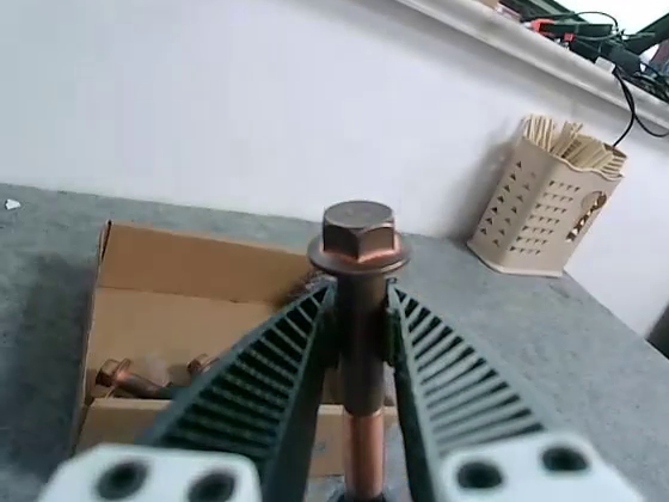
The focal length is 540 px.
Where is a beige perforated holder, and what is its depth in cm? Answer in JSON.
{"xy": [545, 203], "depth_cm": 60.4}
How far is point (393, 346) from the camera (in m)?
0.104
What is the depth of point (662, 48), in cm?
106.2
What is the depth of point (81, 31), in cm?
38.0
